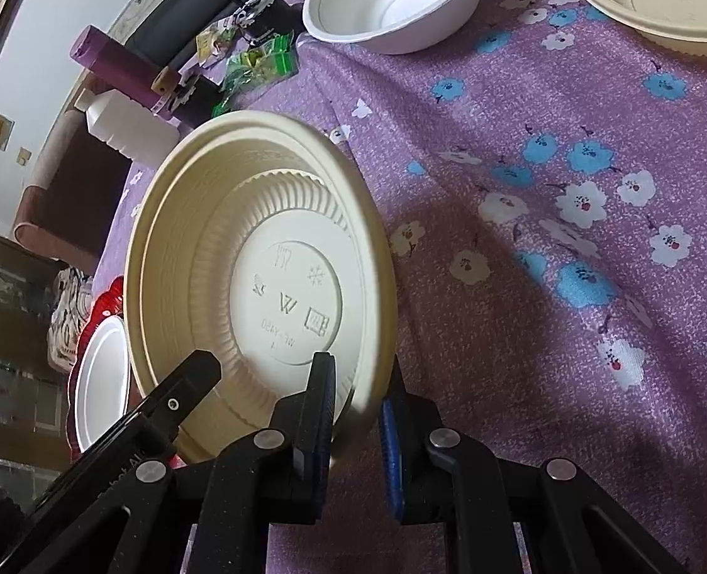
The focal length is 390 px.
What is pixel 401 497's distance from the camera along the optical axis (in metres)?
0.07

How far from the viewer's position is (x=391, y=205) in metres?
0.20

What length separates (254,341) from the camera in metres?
0.18

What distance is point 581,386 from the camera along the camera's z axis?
12.4 cm

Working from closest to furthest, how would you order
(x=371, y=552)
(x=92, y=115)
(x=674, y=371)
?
(x=674, y=371) → (x=371, y=552) → (x=92, y=115)

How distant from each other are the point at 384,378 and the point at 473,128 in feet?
0.50

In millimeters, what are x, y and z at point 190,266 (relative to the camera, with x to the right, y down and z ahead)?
(-81, -9, 181)

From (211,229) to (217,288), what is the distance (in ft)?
0.10

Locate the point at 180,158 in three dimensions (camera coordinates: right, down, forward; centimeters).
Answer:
(-7.4, -5.4, 14.8)

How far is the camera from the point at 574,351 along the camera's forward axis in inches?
5.13

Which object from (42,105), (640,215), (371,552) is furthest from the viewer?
(42,105)

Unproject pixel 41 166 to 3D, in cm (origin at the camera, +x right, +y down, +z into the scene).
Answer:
(-117.6, -43.0, 105.5)

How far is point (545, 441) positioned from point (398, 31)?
22.1 cm

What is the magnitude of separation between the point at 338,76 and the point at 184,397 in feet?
0.81

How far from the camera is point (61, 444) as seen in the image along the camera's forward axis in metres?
2.21

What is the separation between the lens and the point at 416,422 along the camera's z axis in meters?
0.09

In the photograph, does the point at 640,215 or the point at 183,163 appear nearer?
the point at 640,215

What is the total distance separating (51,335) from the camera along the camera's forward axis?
2.06 meters

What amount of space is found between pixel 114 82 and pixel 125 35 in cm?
141.1

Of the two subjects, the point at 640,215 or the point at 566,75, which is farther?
the point at 566,75

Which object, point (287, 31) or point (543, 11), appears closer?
point (543, 11)

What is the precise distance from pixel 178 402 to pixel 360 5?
31.1 cm

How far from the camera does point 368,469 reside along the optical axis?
0.17 meters
